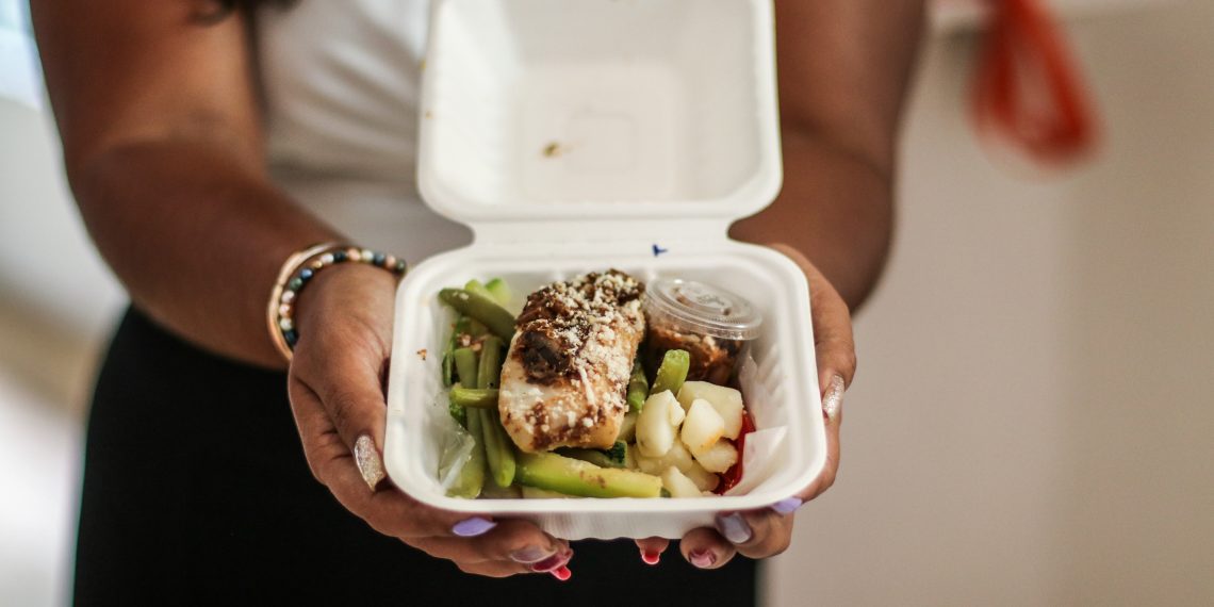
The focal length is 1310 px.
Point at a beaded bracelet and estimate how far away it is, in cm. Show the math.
Position in the image: (304, 276)
Edge pixels: (266, 321), (367, 249)
Size in pixels = √((367 - 266)² + (321 - 249)²) = 124 px
Real size ≈ 6.1 cm
Depth = focal length × real size / size in pixels = 1310 × 6.1 / 124 = 64.4 cm
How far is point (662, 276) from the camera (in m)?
0.626
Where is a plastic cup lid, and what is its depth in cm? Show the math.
Position in the image: (703, 309)
Edge pixels: (644, 291), (759, 326)
Size in pixels = √((759 - 644)² + (326 - 291)²) = 120 px
Real size ≈ 5.3 cm
Depth = focal length × real size / size in pixels = 1310 × 5.3 / 120 = 57.9 cm
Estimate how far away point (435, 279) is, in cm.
60.5
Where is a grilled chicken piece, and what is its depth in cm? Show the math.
Position in the image: (573, 362)
Edge pixels: (535, 452), (612, 269)
Size in pixels = √((612 - 535)² + (452 - 269)²) = 199 px
Real size ≈ 8.3 cm
Depth = focal length × real size / size in pixels = 1310 × 8.3 / 199 = 54.6 cm
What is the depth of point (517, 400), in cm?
53.8
